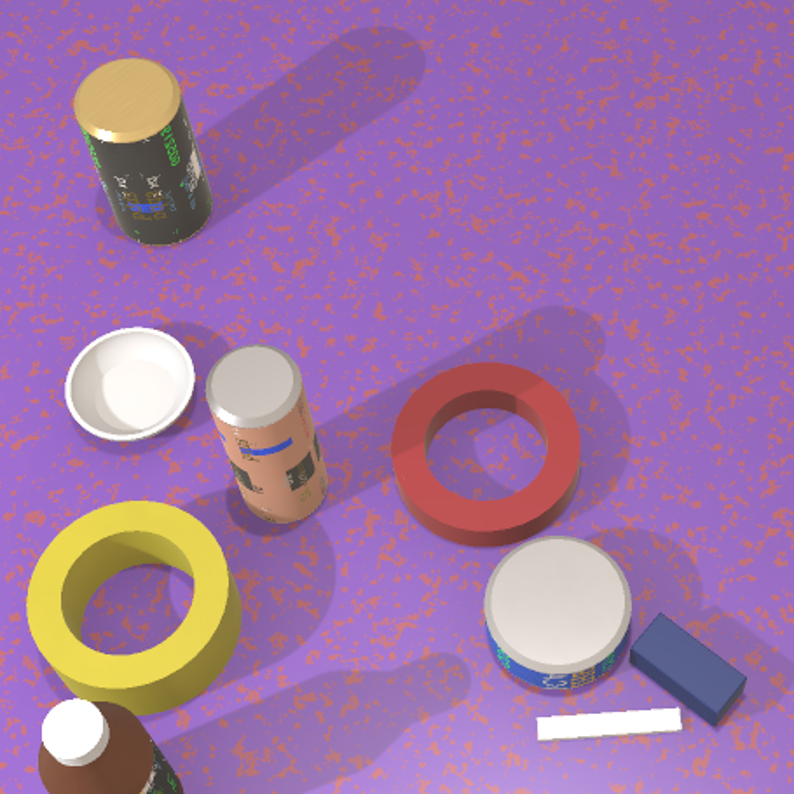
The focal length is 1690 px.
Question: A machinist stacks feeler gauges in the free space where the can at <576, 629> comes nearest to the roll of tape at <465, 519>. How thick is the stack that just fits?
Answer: About 1.4 centimetres

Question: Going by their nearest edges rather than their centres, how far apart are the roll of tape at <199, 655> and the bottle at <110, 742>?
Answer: About 2.4 centimetres

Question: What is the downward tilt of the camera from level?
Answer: About 61°

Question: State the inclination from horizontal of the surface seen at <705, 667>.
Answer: About 0°

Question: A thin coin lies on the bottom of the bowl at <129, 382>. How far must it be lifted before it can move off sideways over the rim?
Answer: About 1.6 centimetres

